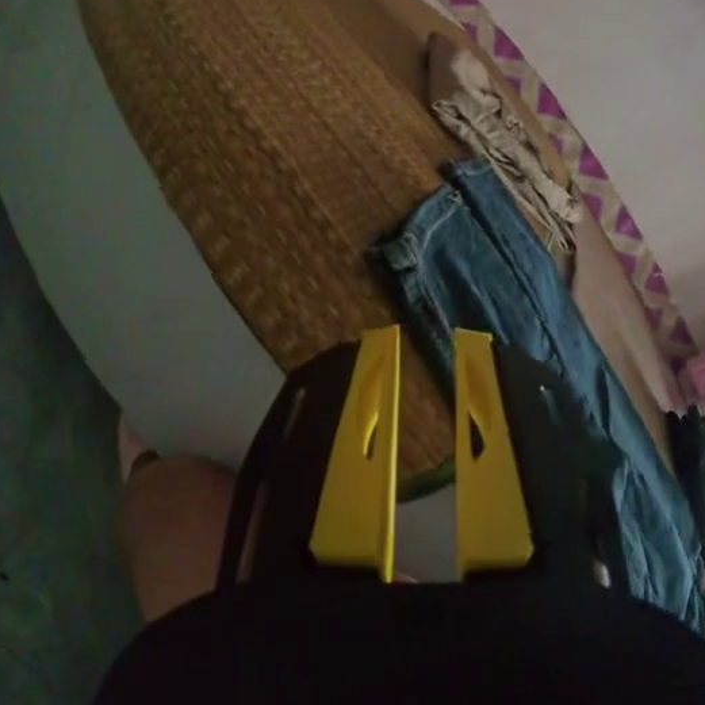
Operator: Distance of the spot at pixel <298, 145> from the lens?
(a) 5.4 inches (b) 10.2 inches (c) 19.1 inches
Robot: b
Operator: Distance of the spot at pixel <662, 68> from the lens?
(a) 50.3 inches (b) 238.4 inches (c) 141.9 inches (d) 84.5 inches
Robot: a
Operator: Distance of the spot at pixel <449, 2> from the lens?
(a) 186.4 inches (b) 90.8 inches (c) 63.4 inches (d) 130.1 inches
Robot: c
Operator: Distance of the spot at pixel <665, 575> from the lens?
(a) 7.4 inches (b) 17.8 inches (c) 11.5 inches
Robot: b
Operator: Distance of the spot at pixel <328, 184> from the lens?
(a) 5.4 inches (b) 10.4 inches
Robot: b
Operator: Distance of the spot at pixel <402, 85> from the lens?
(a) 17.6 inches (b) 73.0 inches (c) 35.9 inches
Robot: a
